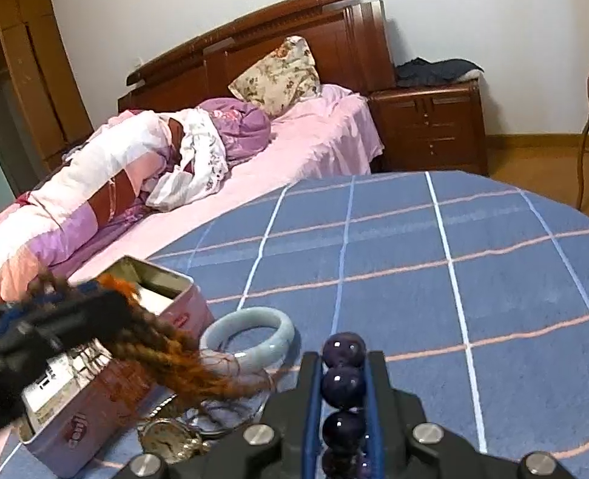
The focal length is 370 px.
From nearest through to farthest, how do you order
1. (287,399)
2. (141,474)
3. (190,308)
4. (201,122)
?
(141,474)
(287,399)
(190,308)
(201,122)

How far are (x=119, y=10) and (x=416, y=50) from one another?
2.183 metres

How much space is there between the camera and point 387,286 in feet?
0.922

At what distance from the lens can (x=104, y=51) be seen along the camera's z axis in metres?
2.485

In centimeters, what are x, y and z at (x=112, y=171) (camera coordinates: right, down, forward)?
(-54.7, -20.9, 101.0)

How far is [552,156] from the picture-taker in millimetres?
1588

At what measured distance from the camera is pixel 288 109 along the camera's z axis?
168.7 cm

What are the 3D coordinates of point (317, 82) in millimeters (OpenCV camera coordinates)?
(96, -764, 1695)

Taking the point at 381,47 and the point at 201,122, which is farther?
the point at 381,47

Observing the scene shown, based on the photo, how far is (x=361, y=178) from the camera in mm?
455

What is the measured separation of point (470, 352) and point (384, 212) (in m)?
0.195

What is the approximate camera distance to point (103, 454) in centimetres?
21.8

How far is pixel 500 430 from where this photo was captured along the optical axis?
0.494 feet

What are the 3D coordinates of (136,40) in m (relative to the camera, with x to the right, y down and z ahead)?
(-1.219, -1.493, 2.332)

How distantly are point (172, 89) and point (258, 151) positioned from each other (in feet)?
4.332

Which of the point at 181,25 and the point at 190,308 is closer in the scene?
the point at 190,308

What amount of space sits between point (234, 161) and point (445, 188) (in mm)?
1008

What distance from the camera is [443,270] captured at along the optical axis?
27.2 centimetres

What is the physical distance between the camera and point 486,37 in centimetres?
154.5

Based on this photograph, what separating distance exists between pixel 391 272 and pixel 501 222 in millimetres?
112

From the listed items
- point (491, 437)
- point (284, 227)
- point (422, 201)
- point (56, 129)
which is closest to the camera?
point (491, 437)

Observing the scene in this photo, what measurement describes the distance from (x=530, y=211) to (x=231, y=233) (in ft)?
1.059

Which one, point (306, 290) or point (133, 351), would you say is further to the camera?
point (306, 290)
